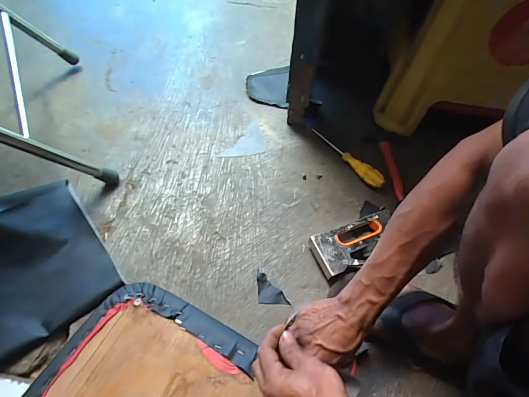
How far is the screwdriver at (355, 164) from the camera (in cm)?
74.7
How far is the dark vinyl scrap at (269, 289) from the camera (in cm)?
59.1
